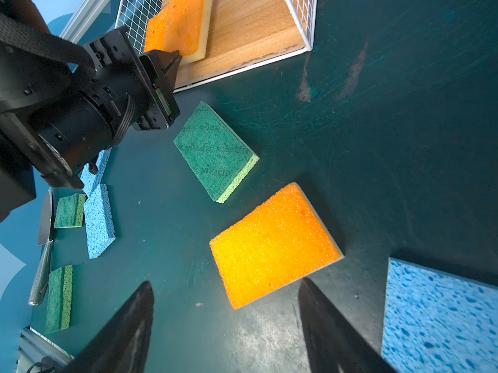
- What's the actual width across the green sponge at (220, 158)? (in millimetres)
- around 71 mm
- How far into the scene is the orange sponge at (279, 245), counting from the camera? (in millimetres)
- around 194 mm
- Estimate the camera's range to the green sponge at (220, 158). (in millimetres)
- around 252 mm
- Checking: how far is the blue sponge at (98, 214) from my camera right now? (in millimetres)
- around 422 mm
